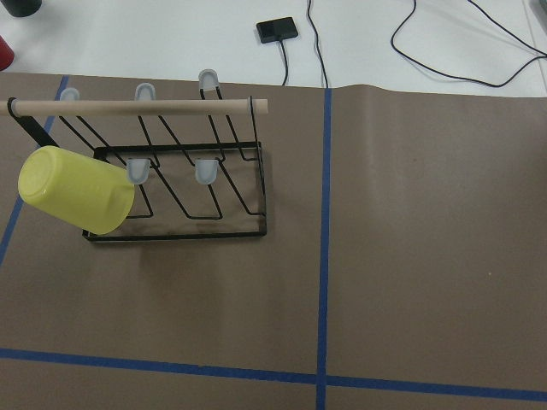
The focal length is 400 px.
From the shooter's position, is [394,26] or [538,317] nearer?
[538,317]

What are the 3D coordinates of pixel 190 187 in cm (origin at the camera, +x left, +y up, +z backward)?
(11.1, 2.6, -52.9)

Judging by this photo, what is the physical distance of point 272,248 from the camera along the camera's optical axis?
495 millimetres

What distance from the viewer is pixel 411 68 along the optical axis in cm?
74.6

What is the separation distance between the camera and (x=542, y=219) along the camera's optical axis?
50.4cm

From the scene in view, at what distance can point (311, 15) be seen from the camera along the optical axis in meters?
0.80

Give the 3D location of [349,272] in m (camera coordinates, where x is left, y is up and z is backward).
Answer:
(-0.092, -0.080, -0.481)

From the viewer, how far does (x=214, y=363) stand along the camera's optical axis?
1.453ft

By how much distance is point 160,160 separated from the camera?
548 mm

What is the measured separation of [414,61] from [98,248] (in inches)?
25.22

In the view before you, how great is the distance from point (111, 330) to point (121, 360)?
1.44 inches

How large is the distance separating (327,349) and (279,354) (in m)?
0.06

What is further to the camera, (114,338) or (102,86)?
(102,86)

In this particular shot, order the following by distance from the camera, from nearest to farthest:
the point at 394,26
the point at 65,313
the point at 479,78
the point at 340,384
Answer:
the point at 340,384 < the point at 65,313 < the point at 479,78 < the point at 394,26

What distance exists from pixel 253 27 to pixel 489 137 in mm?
491

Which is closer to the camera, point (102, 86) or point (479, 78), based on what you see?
point (102, 86)

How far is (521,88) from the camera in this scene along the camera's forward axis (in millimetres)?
724

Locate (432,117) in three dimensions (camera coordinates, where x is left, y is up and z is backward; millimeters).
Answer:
(-229, 128, -570)

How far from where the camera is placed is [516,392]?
426mm

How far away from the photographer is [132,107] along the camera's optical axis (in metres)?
0.37

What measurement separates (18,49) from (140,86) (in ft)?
1.84

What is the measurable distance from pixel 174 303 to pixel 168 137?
0.24 metres

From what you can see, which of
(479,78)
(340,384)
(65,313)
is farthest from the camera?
(479,78)
